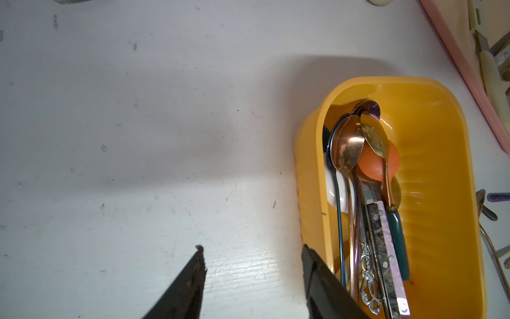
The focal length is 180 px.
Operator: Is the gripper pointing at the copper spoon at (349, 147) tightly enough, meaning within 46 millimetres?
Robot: No.
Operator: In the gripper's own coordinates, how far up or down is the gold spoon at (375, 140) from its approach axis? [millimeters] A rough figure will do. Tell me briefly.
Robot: It's 21 millimetres up.
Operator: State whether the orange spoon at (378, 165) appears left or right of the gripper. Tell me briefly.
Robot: Right.
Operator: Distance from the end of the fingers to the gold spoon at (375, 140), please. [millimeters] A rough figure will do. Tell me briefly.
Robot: Estimated at 160 millimetres.
